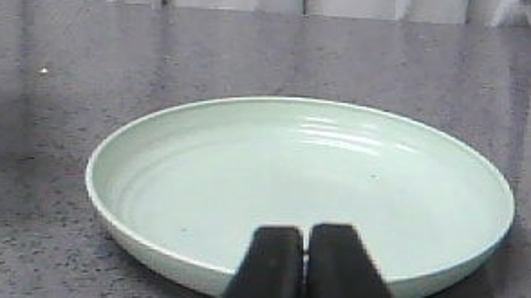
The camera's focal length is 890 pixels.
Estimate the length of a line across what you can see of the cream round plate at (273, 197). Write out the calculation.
Actual size ≈ 19.1 cm
Edge pixels: (88, 192), (514, 204)
Apparent size = √((514 - 88)² + (204 - 192)²) = 426 px
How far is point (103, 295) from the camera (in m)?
0.364
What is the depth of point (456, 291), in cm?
38.6
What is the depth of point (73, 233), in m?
0.409
